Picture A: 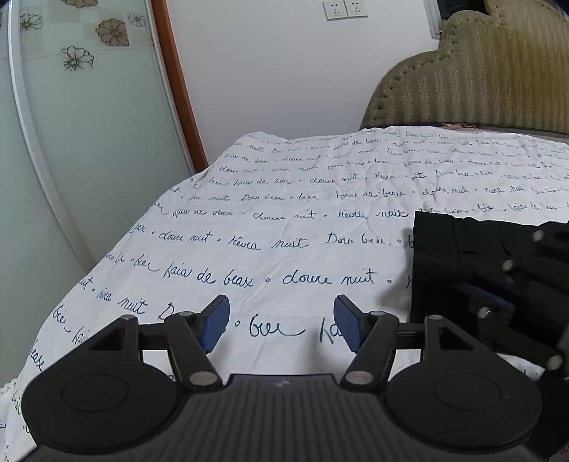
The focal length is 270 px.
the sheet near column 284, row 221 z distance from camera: 15.1 inches
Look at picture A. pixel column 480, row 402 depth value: 1.6 inches
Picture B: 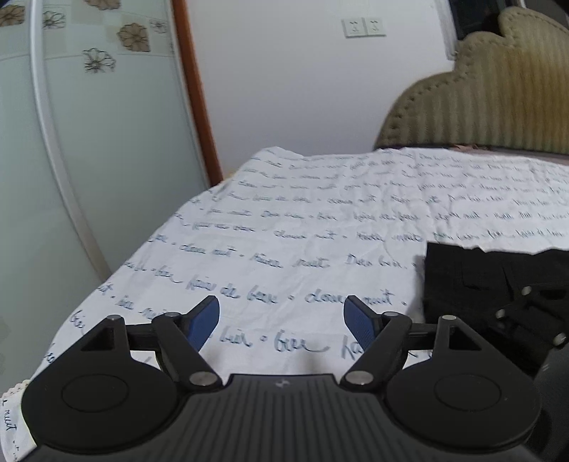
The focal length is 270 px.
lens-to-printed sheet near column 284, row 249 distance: 15.1 inches
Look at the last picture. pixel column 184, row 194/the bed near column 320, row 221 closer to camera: the bed near column 320, row 221
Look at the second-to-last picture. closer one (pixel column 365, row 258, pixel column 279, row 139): pixel column 365, row 258
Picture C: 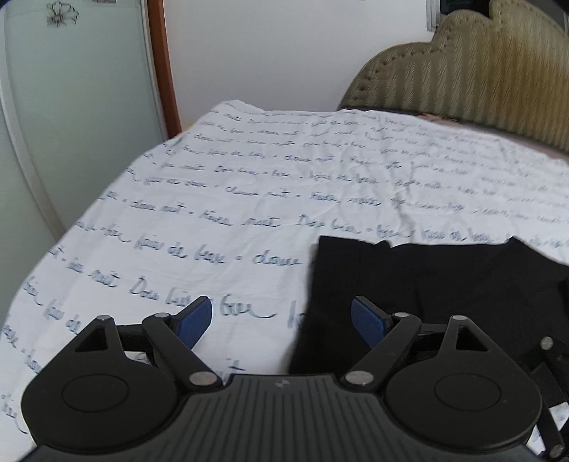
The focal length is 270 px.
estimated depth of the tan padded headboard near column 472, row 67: 29.7 inches
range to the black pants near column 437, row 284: 9.5 inches
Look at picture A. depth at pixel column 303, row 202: 16.6 inches
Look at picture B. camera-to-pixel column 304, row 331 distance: 9.9 inches
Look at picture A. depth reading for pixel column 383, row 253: 11.2 inches
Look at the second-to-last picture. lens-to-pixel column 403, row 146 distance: 39.4 inches
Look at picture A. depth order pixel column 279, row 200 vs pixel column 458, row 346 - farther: pixel column 279, row 200
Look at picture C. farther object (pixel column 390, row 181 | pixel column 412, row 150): pixel column 412, row 150
